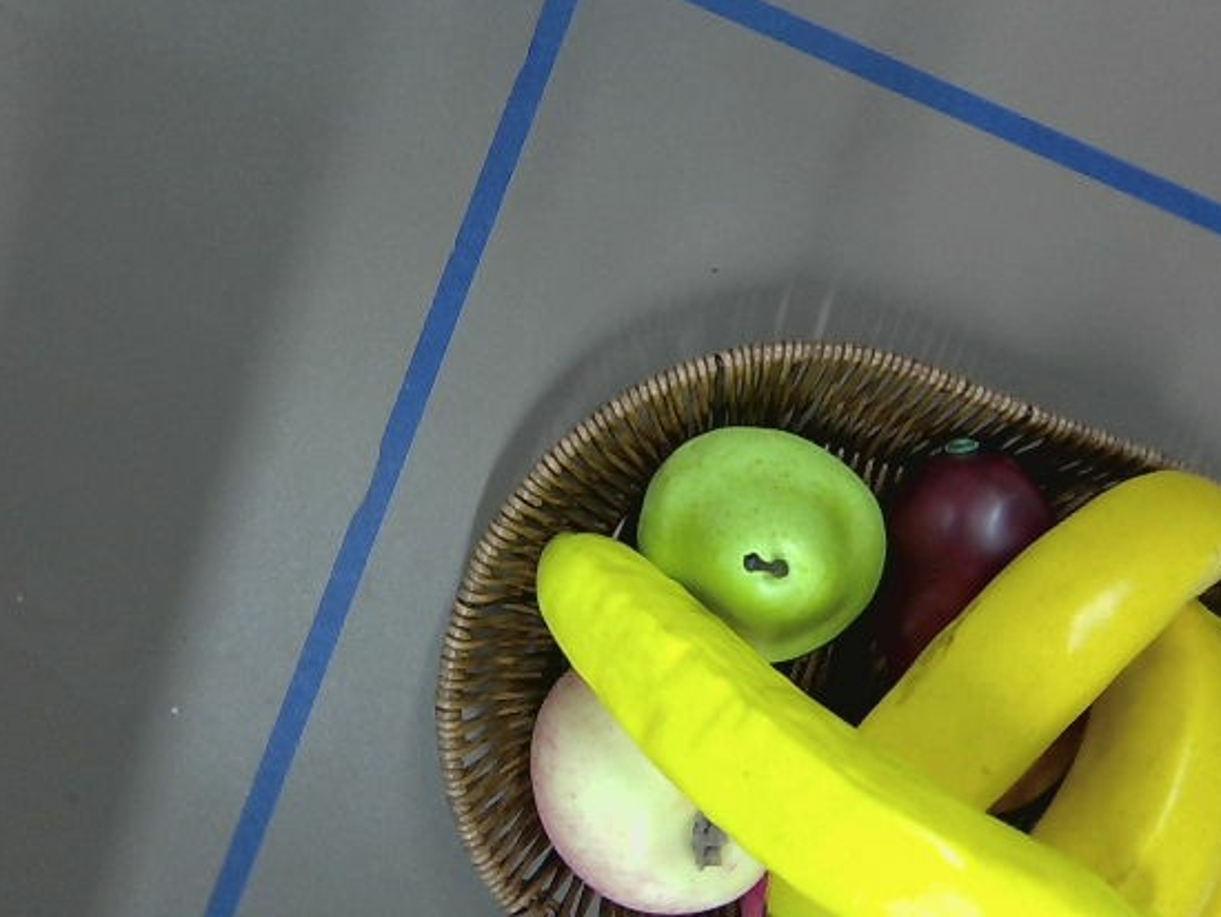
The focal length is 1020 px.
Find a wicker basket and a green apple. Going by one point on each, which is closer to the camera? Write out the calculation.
Wicker basket: at (878, 407), depth ≈ 32.5 cm
Green apple: at (753, 518), depth ≈ 29.3 cm
Comparison: 29.3 < 32.5
Closer to the camera: green apple
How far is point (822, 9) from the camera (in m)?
0.36
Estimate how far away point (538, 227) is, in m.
0.35
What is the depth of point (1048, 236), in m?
0.37
